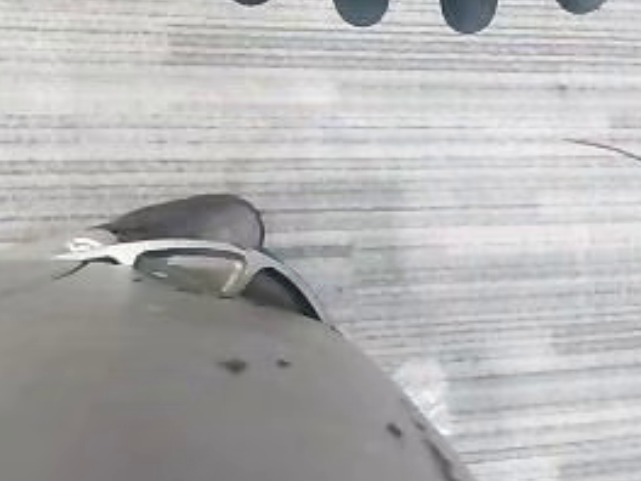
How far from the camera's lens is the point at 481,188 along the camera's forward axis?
59.9 centimetres

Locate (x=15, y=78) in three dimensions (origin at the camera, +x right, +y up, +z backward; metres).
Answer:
(-0.212, 0.117, -0.564)

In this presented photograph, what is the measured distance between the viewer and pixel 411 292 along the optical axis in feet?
1.961

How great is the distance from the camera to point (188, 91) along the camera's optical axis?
572mm

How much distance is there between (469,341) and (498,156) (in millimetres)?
155

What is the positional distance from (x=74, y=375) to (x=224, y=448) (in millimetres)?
43

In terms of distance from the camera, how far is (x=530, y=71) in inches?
23.49

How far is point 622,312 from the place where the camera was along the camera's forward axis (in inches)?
24.27

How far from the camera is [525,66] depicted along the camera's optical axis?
0.596 meters

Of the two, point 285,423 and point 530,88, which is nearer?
point 285,423

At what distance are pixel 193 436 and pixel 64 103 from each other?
18.57 inches

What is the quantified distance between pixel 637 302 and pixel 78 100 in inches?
18.76

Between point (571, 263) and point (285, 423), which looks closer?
point (285, 423)

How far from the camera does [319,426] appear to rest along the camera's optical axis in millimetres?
170

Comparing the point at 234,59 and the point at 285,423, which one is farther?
the point at 234,59

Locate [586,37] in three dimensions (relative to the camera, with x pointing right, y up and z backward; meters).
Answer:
(0.228, 0.174, -0.600)

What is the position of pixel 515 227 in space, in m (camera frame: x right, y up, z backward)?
(0.164, 0.011, -0.604)

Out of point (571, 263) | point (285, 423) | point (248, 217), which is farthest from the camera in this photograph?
point (571, 263)

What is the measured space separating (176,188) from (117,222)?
4.7cm

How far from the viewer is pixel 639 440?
0.621m

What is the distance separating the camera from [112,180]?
571 millimetres

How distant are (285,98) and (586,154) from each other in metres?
0.258

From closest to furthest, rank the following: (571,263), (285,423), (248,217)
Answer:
(285,423)
(248,217)
(571,263)
